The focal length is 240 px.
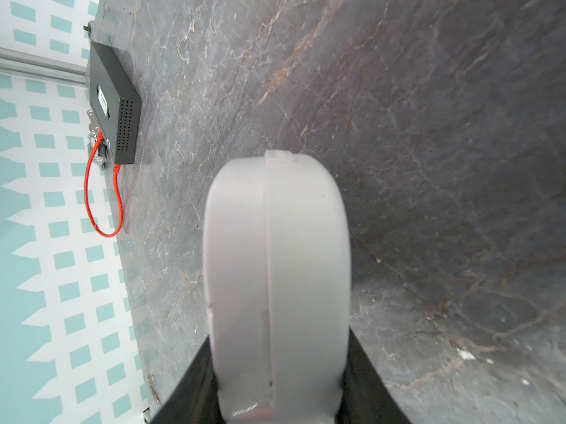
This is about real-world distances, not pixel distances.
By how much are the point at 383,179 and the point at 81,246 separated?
1.992 feet

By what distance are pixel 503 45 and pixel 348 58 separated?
0.197 ft

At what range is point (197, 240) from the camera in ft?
0.83

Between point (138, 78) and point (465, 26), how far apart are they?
1.166 ft

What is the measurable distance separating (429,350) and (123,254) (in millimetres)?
531

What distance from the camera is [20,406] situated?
0.40 metres

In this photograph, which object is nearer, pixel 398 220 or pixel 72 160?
pixel 398 220

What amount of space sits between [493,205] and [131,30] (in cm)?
41.2

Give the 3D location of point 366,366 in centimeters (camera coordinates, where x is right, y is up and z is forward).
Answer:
(2.2, -3.8, 6.4)

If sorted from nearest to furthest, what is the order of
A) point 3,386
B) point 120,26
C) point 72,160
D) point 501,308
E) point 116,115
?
point 501,308 → point 116,115 → point 120,26 → point 3,386 → point 72,160

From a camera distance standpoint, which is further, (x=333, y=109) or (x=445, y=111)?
(x=333, y=109)

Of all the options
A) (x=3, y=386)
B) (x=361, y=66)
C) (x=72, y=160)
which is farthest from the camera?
(x=72, y=160)

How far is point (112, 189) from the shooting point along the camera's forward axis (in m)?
0.47

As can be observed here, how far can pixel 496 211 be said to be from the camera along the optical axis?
9.1cm

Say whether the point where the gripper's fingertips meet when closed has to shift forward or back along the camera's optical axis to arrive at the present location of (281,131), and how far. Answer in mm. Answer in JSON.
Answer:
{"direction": "forward", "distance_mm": 59}

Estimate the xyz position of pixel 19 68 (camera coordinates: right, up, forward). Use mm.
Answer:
(-537, 274, 463)

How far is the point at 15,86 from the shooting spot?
46.8cm

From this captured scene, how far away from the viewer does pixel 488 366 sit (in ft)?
0.33

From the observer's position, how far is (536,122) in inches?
3.19

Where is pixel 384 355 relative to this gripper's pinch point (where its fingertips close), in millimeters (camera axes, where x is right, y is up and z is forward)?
(56, -23, 32)

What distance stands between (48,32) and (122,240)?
0.41m

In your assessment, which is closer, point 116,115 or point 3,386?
point 116,115

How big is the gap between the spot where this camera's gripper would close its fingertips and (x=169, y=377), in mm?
386

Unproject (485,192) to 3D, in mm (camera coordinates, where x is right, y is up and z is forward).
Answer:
(77, 7, 92)

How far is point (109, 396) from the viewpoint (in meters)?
0.47

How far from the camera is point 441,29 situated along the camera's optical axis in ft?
0.31

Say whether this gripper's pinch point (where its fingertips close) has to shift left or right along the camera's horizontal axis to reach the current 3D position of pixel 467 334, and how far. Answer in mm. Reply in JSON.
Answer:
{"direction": "right", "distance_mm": 80}
